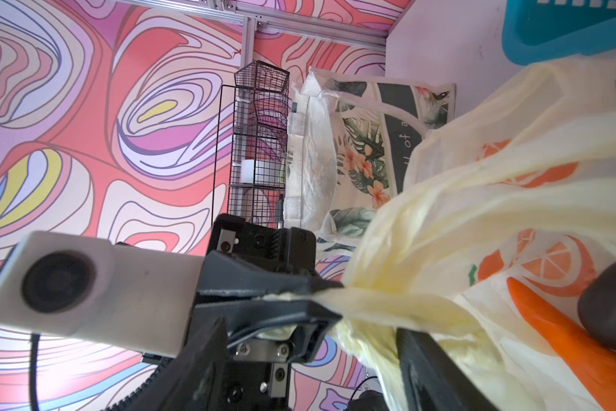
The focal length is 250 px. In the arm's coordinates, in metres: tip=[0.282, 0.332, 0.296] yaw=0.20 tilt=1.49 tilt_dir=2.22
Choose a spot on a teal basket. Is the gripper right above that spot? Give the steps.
Teal basket: pixel (587, 6)
Going straight down, the gripper lands at: (308, 328)
Gap right in the image ≈ 0.067 m
Gap up in the image ≈ 0.210 m
Image right, in the arm's axes = (cos(yaw), sin(yaw)) = (cos(0.20), sin(0.20)) = (0.980, 0.199)
Image up, in the arm's axes = (-sin(yaw), cos(yaw)) = (-0.199, 0.980)
Move = gap right × image right + gap up × image up = 0.067 × (0.980, 0.199) + 0.210 × (-0.199, 0.980) = (0.024, 0.219) m
Goal = tip + move = (0.282, 0.332) + (0.024, 0.219) = (0.306, 0.551) m
Distance to move = √(0.024² + 0.219²) = 0.220 m
Lined up (within 0.02 m)? 0.220 ≥ 0.02, so no
